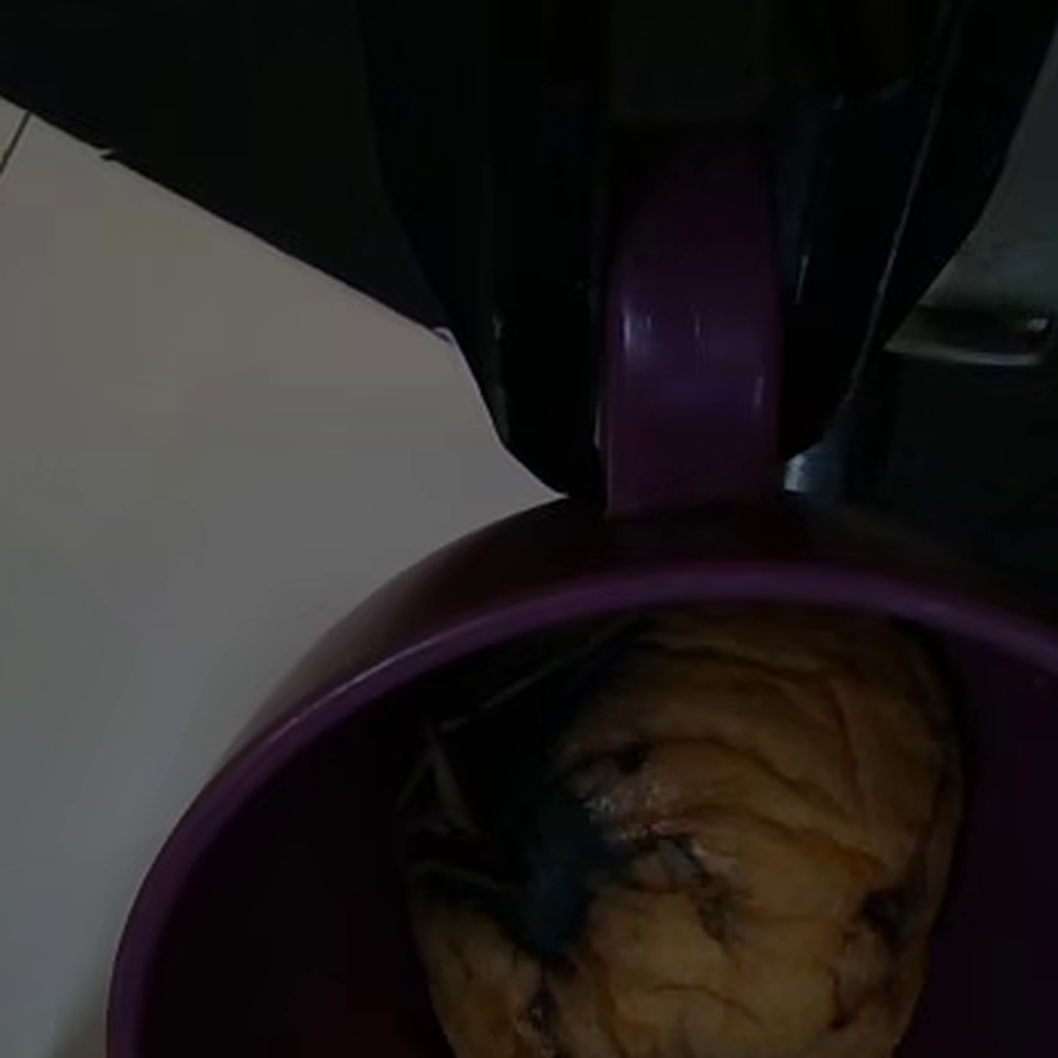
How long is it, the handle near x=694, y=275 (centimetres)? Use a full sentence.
The real-world length of the handle near x=694, y=275 comes to approximately 2.3 cm.
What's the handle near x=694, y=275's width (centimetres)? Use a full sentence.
The true width of the handle near x=694, y=275 is 1.1 cm.
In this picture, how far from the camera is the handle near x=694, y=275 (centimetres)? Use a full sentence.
In camera coordinates, the handle near x=694, y=275 has a depth of 7.6 cm.
